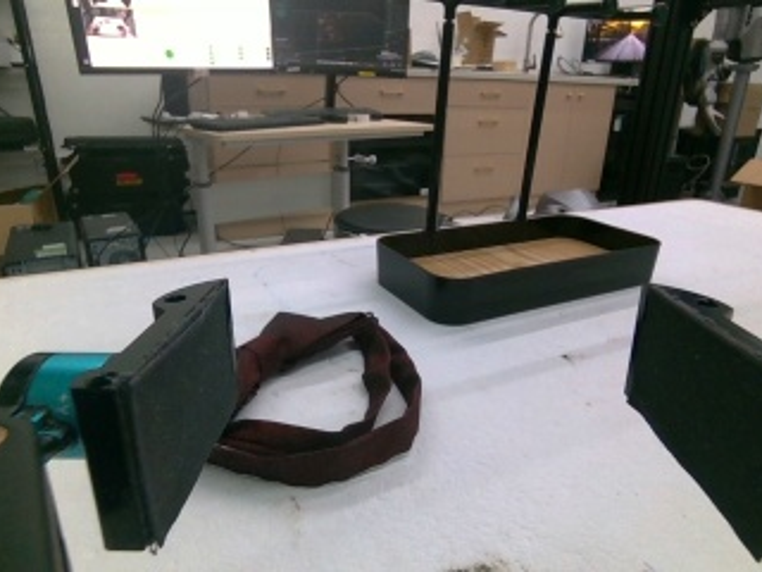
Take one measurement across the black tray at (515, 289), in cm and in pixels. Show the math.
Actual size ~ 19.9 cm
Opposite edges: (382, 284), (656, 253)
Size in pixels = sqrt((656 - 382)**2 + (284 - 253)**2) = 276 px
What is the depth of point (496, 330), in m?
0.31
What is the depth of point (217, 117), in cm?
158.3
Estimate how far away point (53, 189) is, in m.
2.36
